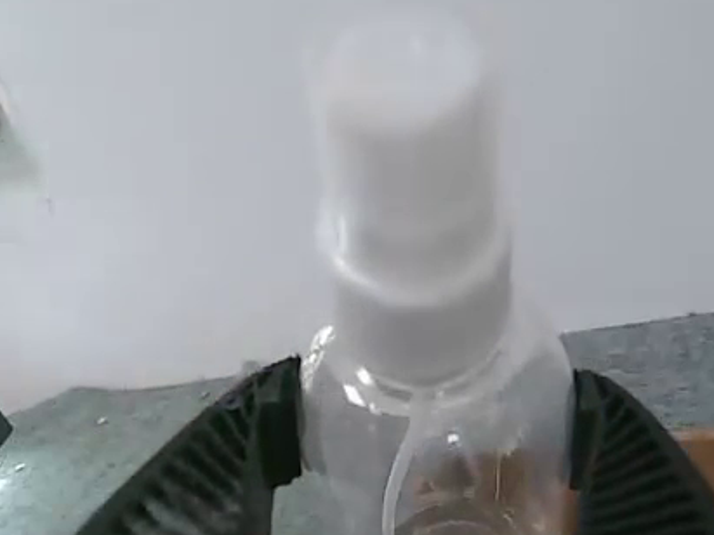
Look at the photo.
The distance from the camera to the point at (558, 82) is 45.0 cm.
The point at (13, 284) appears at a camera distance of 74.9 cm.
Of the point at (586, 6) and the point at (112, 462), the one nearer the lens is the point at (586, 6).
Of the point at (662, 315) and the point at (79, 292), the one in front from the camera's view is the point at (662, 315).
